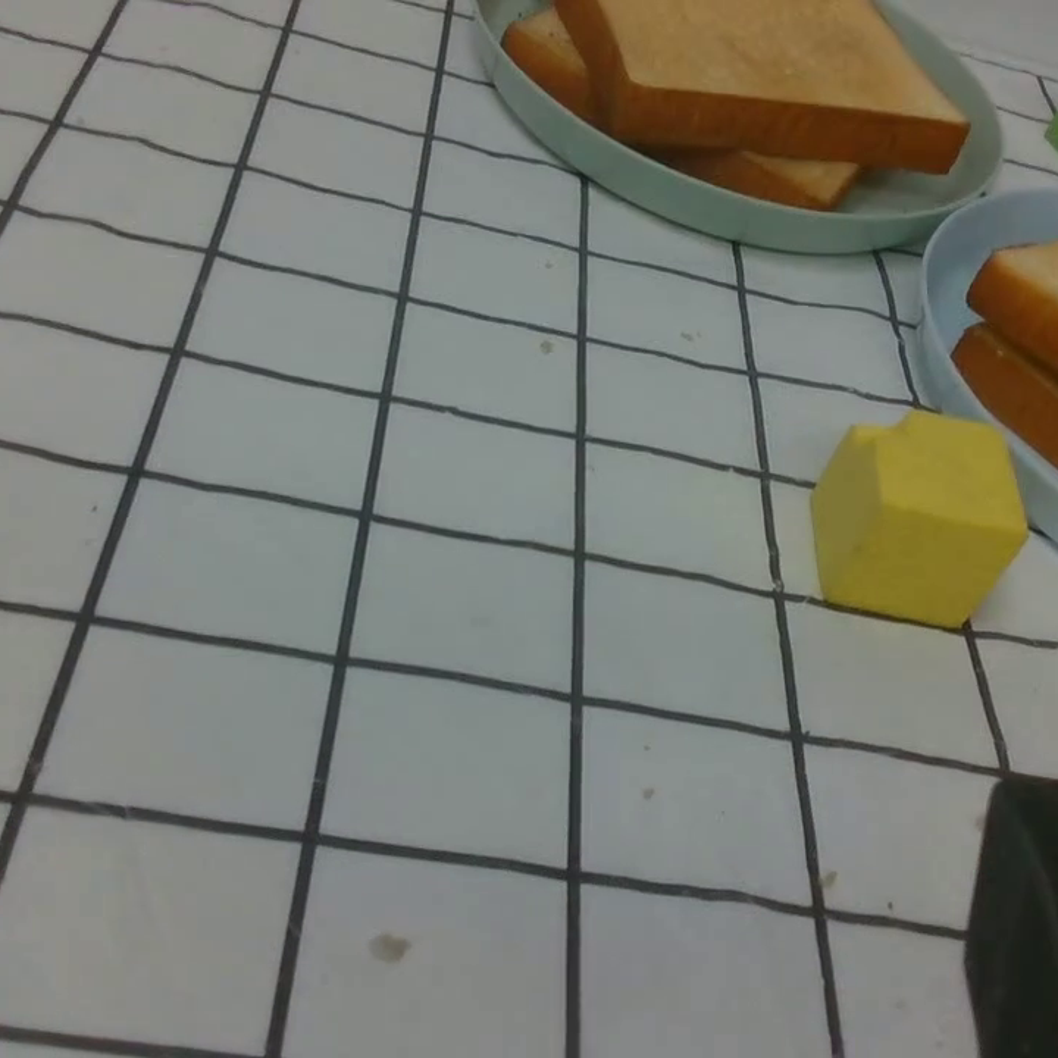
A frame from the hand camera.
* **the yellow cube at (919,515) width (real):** 5cm
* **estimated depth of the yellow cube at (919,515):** 28cm
